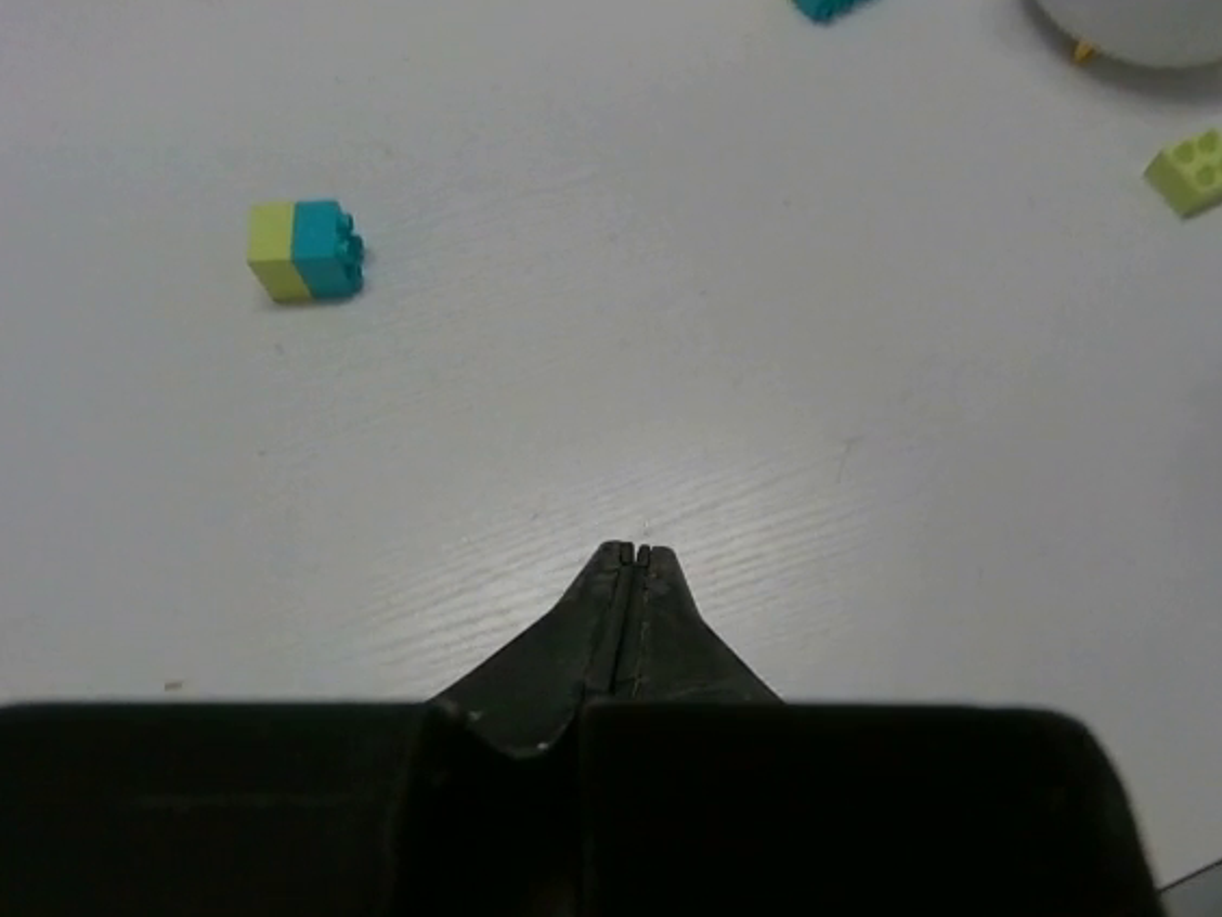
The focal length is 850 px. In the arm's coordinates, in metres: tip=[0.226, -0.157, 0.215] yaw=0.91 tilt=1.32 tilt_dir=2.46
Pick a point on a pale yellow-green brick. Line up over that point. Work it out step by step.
Pale yellow-green brick: pixel (274, 220)
Spot straight below the gripper: (621, 724)
Offset right in the image ≈ -0.163 m
Offset up in the image ≈ 0.211 m
Image right, in the arm's axes = (cos(yaw), sin(yaw)) = (cos(0.91), sin(0.91)) = (0.614, 0.790)
Image up, in the arm's axes = (-sin(yaw), cos(yaw)) = (-0.790, 0.614)
Move = offset right * image right + offset up * image up = -0.163 * (0.614, 0.790) + 0.211 * (-0.790, 0.614) = (-0.267, 0.001) m
Goal = tip + move = (0.226, -0.157) + (-0.267, 0.001) = (-0.041, -0.156) m
Length of the move = sqrt((-0.267)^2 + 0.001^2) = 0.267 m
Lined up before the move (within 0.02 m)? 0.267 >= 0.02, so no
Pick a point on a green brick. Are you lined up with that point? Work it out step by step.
Green brick: pixel (1197, 174)
Spot straight below the gripper: (621, 724)
Offset right in the image ≈ 0.284 m
Offset up in the image ≈ 0.268 m
Image right, in the arm's axes = (cos(yaw), sin(yaw)) = (cos(0.91), sin(0.91)) = (0.614, 0.790)
Image up, in the arm's axes = (-sin(yaw), cos(yaw)) = (-0.790, 0.614)
Move = offset right * image right + offset up * image up = 0.284 * (0.614, 0.790) + 0.268 * (-0.790, 0.614) = (-0.037, 0.389) m
Goal = tip + move = (0.226, -0.157) + (-0.037, 0.389) = (0.189, 0.232) m
Length of the move = sqrt((-0.037)^2 + 0.389^2) = 0.391 m
Lined up (within 0.02 m)? 0.391 >= 0.02, so no
